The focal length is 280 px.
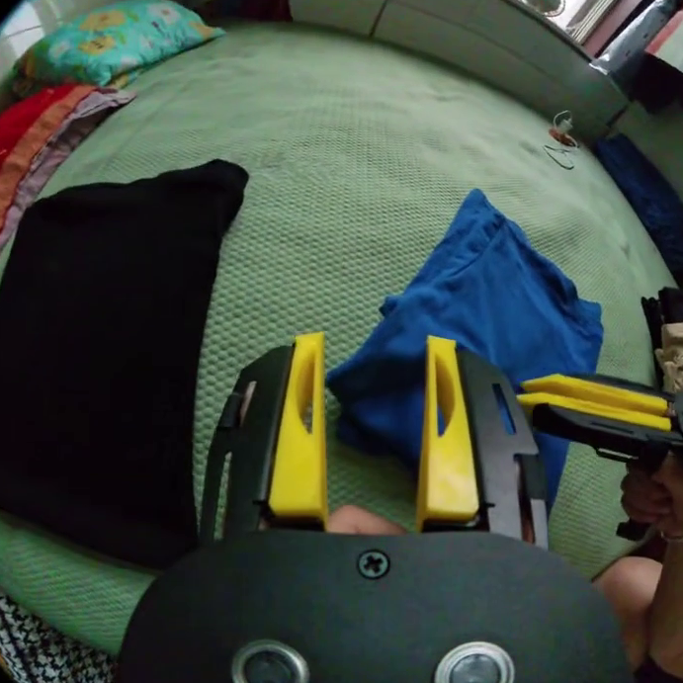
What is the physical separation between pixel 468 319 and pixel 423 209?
145mm

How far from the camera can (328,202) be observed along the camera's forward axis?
0.259 meters

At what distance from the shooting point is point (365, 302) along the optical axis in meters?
0.227

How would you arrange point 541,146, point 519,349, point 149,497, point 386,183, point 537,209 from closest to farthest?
point 149,497
point 519,349
point 386,183
point 537,209
point 541,146

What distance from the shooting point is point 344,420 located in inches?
7.33

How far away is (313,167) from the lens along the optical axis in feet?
0.911

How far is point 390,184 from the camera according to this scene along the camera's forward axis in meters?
0.295

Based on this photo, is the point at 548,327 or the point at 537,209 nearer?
the point at 548,327

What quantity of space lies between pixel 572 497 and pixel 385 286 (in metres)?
0.299

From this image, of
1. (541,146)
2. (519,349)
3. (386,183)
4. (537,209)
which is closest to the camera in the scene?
(519,349)

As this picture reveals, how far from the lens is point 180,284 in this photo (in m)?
0.185

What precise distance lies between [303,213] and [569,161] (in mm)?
977

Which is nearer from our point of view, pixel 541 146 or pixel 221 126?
pixel 221 126

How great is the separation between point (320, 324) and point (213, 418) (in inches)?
4.08

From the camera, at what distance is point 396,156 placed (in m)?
0.319

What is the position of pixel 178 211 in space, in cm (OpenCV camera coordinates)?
(-13.9, -10.9, 20.0)

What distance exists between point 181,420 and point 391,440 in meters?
0.142

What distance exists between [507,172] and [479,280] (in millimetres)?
333

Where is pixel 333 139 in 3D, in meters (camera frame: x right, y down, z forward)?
(-0.018, -0.261, 0.309)

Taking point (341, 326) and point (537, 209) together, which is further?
point (537, 209)

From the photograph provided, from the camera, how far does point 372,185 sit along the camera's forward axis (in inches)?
11.26

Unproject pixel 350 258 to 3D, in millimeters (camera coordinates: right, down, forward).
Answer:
(7, -73, 239)

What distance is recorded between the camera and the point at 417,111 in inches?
16.24
